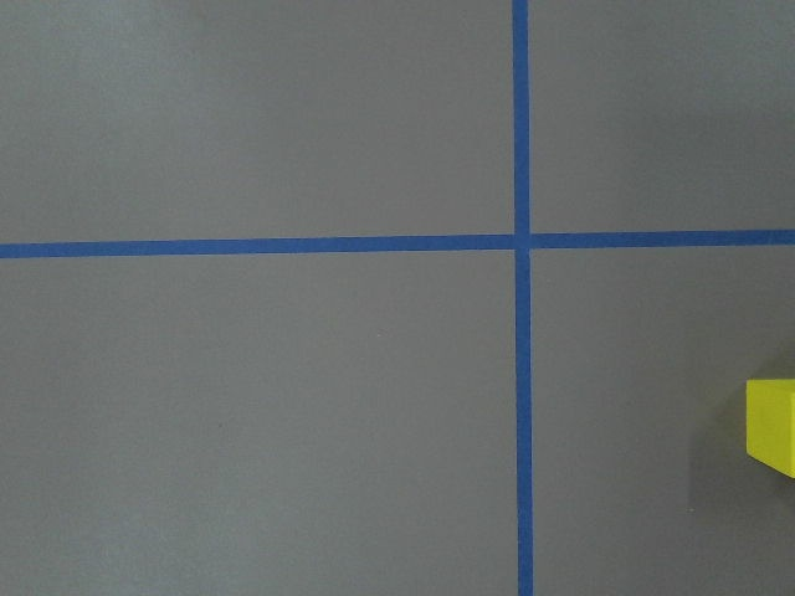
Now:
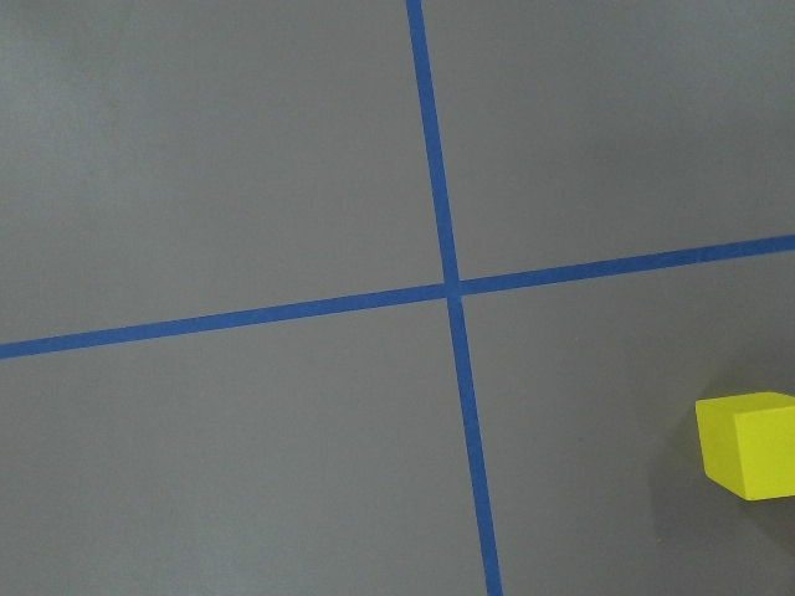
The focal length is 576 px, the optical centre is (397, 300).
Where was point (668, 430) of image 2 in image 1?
[716, 405]
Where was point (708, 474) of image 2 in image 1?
[750, 453]
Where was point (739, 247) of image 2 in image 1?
out of view
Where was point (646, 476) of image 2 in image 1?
[688, 446]
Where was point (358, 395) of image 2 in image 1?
[415, 335]
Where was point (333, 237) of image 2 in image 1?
[409, 176]
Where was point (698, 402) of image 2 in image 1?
[749, 381]
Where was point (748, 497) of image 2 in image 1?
[792, 474]
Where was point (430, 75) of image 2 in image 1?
[526, 24]
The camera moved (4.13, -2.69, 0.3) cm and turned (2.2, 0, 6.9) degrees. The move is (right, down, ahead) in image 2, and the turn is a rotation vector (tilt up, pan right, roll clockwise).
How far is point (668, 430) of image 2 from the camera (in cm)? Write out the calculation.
Match in image 1: (716, 405)
Lens distortion: small
Without the rotation = (716, 405) rotated by (-2.2, 0, -6.9) degrees = (730, 388)
Disparity in x = 730 - 668 = 62 px
Pixels from centre = 730 - 397 = 333 px
Depth = (focal length * move right - pixels from centre * move ahead) / disparity = (576 * 4.13 - 333 * 0.3) / 62 = (2378.88 - 99.9) / 62 = 2278.98 / 62 = 36.8 cm
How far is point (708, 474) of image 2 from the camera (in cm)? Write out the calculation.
Match in image 1: (750, 453)
Lens distortion: small
Without the rotation = (750, 453) rotated by (-2.2, 0, -6.9) degrees = (771, 433)
Disparity in x = 771 - 708 = 63 px
Pixels from centre = 771 - 397 = 374 px
Depth = (focal length * move right - pixels from centre * move ahead) / disparity = (576 * 4.13 - 374 * 0.3) / 63 = (2378.88 - 112.2) / 63 = 2266.68 / 63 = 36.0 cm
